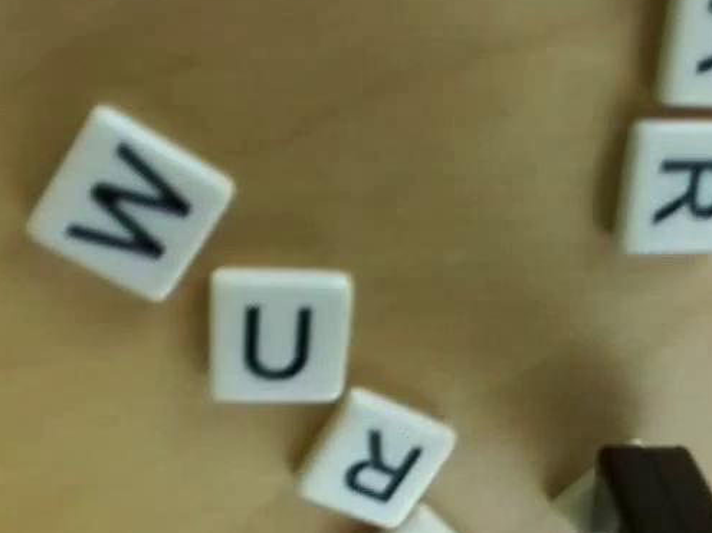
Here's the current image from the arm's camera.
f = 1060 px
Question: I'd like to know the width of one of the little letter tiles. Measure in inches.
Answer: 0.7 inches

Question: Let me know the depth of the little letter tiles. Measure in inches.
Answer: 5.6 inches

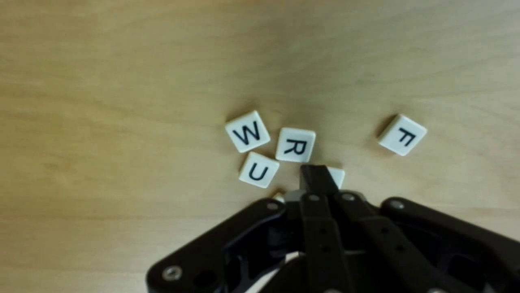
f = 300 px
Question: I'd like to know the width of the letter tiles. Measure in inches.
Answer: 0.7 inches

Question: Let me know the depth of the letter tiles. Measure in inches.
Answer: 6.3 inches

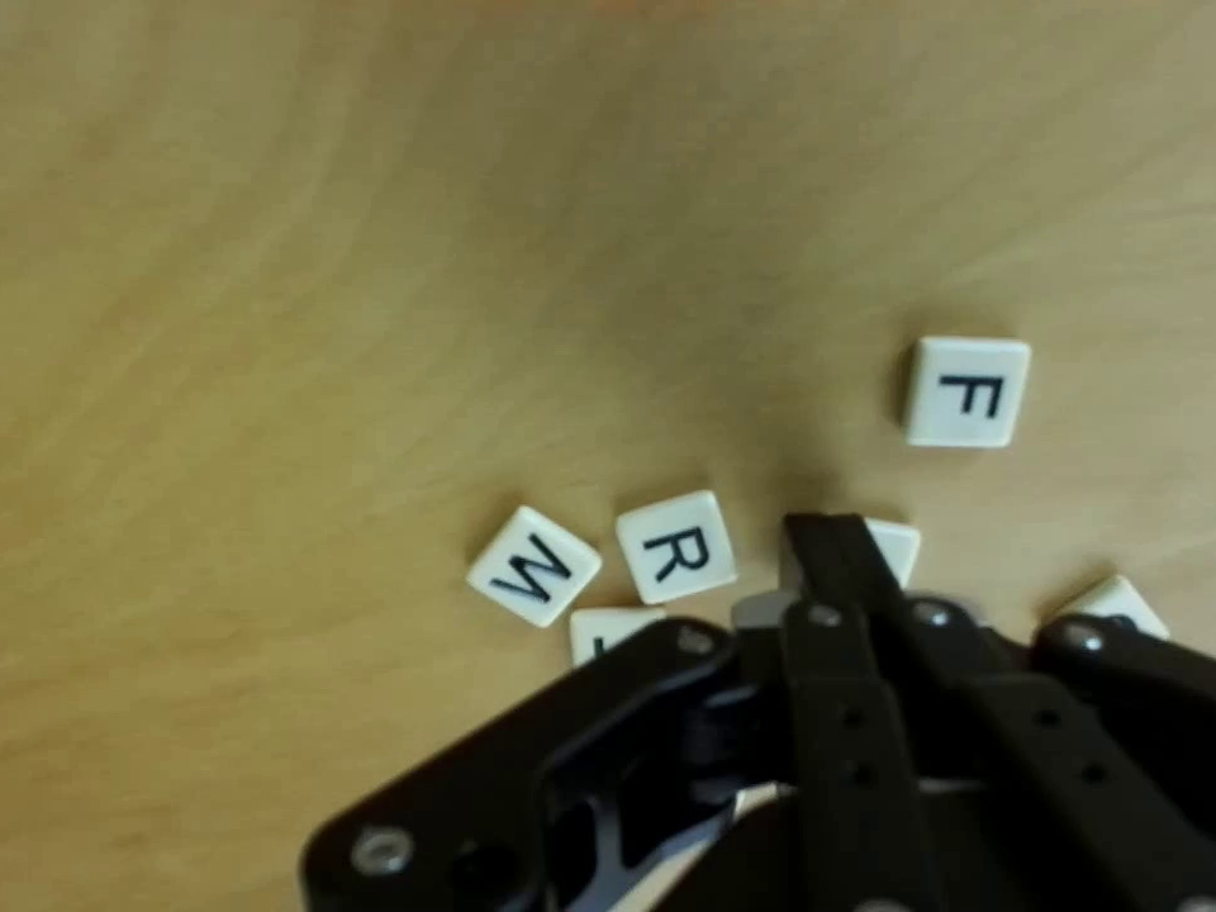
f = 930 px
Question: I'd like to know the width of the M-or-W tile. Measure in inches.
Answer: 0.7 inches

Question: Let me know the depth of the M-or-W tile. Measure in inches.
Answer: 6.6 inches

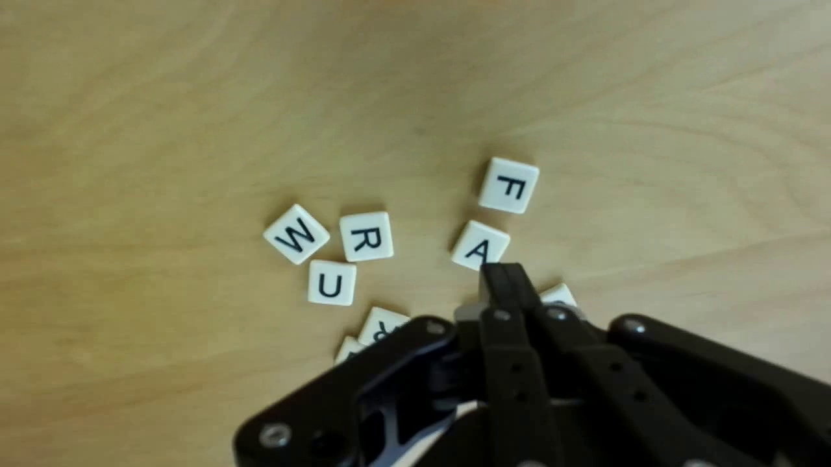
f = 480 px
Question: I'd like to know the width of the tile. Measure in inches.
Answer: 0.7 inches

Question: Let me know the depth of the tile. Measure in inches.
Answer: 7.4 inches

